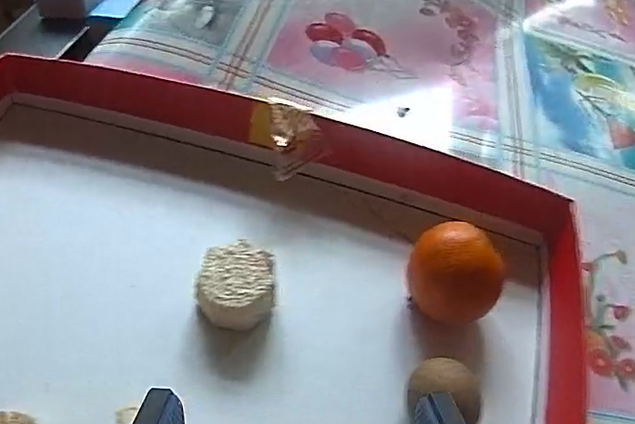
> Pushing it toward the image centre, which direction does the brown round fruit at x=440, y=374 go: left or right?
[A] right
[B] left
[B]
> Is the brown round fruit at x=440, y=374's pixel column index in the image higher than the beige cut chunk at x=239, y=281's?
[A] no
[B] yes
[B]
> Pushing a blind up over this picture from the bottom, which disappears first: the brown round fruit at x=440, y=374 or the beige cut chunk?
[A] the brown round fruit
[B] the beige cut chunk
[A]
